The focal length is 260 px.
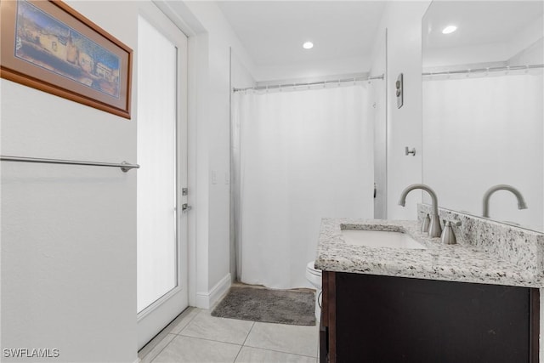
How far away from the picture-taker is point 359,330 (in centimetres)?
73

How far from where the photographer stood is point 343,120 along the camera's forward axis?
7.58 ft

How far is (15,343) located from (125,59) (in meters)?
1.17

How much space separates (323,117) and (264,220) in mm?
1114

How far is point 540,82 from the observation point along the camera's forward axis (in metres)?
0.69

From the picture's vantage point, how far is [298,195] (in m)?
2.42

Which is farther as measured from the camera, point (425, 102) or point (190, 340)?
point (190, 340)

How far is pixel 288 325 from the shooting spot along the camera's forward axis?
5.90 ft

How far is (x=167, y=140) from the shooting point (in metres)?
1.78

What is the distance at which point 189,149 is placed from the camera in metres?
1.98

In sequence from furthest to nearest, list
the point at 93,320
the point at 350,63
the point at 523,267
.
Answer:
the point at 350,63
the point at 93,320
the point at 523,267

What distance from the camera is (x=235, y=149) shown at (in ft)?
8.54

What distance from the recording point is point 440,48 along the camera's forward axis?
1.20 m

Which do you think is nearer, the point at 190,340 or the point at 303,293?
the point at 190,340

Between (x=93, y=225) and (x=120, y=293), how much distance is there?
0.38 m

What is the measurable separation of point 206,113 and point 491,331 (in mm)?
1926

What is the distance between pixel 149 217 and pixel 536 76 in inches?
71.2

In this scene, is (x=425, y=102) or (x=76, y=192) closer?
(x=76, y=192)

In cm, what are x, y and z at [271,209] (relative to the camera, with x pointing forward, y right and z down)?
(246, 0, 27)

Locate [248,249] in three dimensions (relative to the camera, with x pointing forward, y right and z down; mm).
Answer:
(2510, -229, 668)

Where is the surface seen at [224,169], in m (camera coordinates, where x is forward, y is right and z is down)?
(2.34, -0.43, -0.11)

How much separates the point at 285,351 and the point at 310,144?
1632mm

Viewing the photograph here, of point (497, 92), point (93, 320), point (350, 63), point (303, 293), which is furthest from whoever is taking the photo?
point (350, 63)
